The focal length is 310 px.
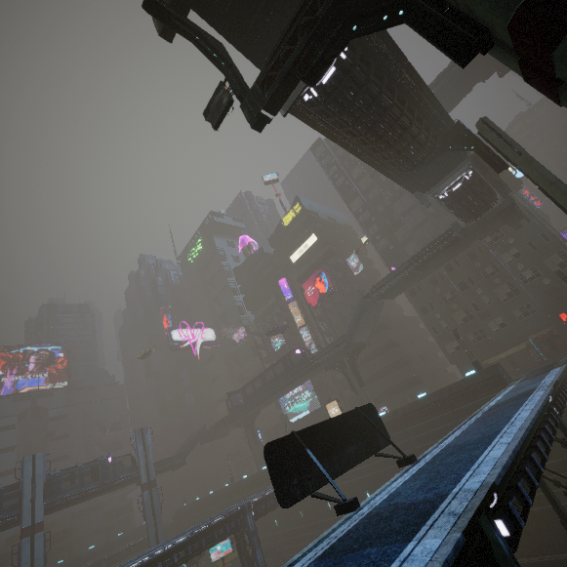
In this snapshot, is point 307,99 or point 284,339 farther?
point 284,339

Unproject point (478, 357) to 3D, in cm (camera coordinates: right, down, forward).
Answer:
(2506, 947, 4008)

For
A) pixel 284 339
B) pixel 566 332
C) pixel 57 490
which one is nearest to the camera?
pixel 566 332

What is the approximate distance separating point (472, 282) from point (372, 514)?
3831 cm

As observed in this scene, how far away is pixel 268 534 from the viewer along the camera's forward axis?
161 feet

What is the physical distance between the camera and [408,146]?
66.7ft

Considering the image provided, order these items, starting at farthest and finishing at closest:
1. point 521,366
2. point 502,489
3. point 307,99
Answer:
point 521,366 → point 307,99 → point 502,489

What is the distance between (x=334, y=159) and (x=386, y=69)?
42.1 metres

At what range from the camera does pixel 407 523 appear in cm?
717

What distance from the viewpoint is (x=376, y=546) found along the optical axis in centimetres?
670

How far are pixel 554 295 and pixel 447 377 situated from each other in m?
24.7

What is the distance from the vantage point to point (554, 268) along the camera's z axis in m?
35.2

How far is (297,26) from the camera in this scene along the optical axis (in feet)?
34.1

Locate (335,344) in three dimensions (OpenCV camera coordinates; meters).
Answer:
(7.03, 8.28, 42.55)

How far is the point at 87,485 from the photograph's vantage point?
4610 cm

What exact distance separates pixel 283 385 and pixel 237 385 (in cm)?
3482

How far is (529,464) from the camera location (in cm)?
1085

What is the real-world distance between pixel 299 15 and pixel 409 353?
159ft

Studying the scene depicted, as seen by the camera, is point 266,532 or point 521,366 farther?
point 266,532

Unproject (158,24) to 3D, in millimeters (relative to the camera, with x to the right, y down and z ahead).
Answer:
(-5565, -11539, 13585)

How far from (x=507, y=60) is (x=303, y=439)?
43.8 ft

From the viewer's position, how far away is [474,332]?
4065cm

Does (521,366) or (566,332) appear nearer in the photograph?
(566,332)
